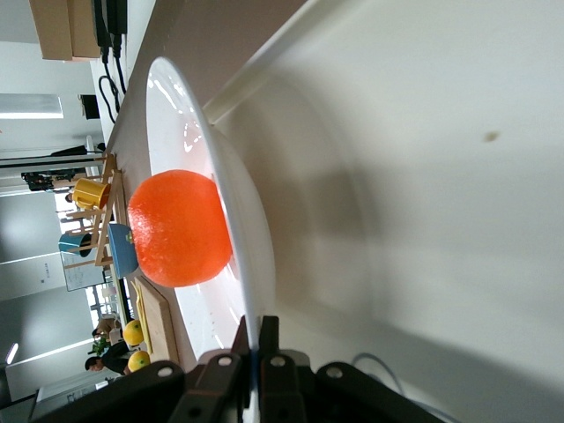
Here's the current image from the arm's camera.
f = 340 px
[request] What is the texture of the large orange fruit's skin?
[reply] dimpled and slightly shiny
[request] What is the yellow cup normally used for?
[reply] holding drinks
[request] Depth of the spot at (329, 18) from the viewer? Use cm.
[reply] 14.2
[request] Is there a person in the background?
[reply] Yes, there are people in the background.
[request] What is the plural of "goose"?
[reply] geese
